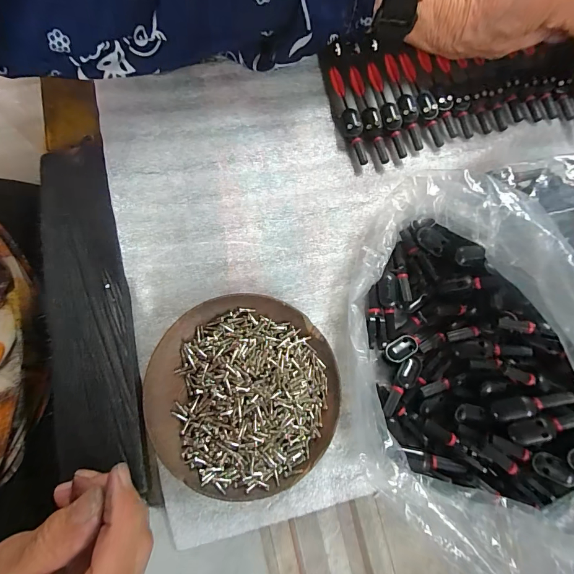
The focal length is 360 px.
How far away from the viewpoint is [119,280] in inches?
8.79

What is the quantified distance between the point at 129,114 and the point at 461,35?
0.236m

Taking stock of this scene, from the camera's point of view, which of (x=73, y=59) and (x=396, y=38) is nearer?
(x=73, y=59)

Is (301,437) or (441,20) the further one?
(441,20)

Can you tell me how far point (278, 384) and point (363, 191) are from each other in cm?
14.8

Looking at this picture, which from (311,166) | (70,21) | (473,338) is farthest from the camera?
(311,166)

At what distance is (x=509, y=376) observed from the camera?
0.745ft

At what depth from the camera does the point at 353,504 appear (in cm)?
23.2

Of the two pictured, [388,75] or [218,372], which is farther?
[388,75]

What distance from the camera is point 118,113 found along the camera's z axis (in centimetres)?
24.2

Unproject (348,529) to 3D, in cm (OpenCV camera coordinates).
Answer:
(3.7, 15.0, 22.9)

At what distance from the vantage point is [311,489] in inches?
8.89

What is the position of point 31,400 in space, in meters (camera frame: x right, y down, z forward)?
(-0.236, 0.105, 0.316)

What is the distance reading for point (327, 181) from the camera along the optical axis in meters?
0.261

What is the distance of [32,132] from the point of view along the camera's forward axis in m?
0.486

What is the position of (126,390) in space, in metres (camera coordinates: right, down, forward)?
(-0.099, 0.063, 0.215)

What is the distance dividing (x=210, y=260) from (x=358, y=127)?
0.144 m

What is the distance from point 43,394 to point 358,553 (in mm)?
296

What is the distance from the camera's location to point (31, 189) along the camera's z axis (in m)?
0.399

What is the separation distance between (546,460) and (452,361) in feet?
0.215

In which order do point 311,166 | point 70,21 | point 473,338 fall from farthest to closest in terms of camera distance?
point 311,166 → point 473,338 → point 70,21

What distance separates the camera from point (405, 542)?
23.2cm

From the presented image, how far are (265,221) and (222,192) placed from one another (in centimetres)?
3.7
